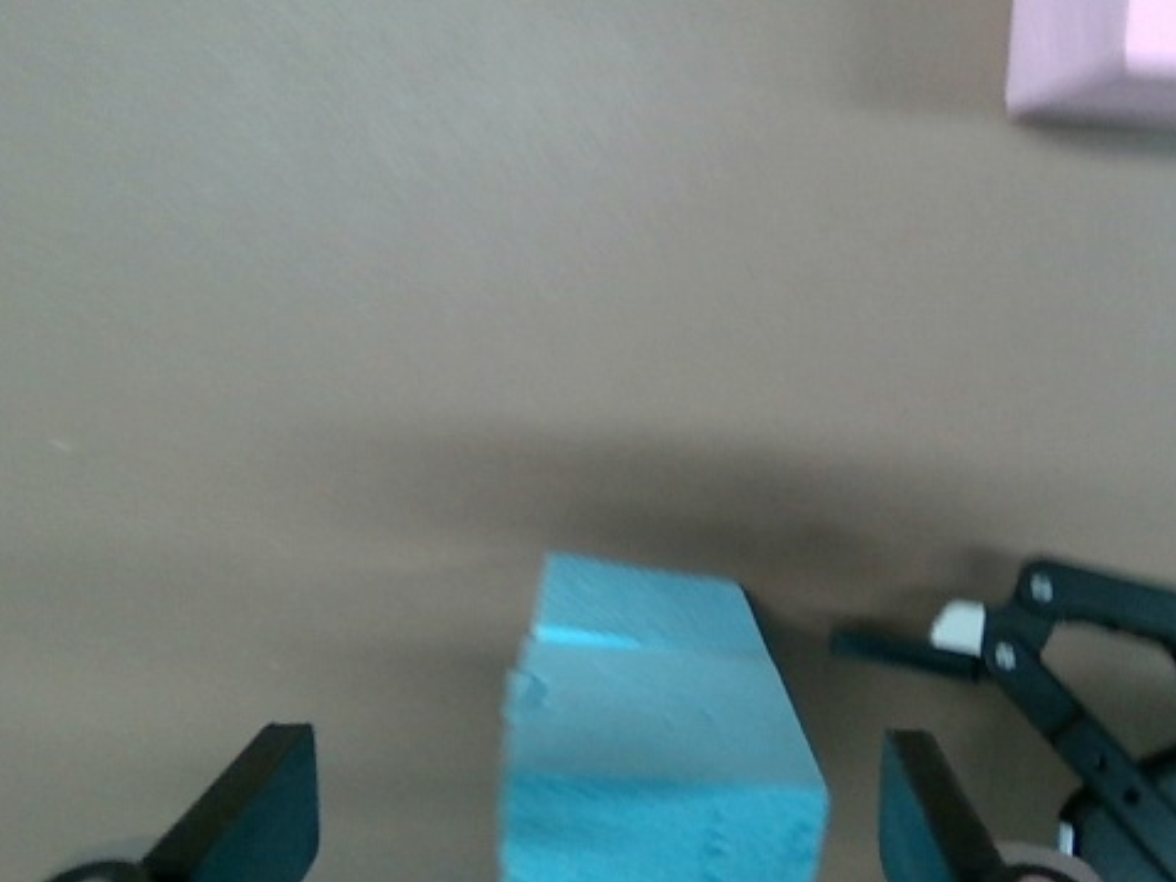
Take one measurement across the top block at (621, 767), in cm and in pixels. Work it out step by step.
True size: about 5.8 cm
Edges: (502, 762), (821, 777)
Size in pixels = sqrt((821 - 502)^2 + (777 - 762)^2) = 319 px
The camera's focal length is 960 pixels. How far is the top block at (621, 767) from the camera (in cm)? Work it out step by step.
Depth = focal length * true size / size in pixels = 960 * 5.8 / 319 = 17.5 cm
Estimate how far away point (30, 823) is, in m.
0.283
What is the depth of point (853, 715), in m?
0.302
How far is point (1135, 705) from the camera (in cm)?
30.9
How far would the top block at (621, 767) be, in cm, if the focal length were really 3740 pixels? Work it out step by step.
Depth = focal length * true size / size in pixels = 3740 * 5.8 / 319 = 68.0 cm
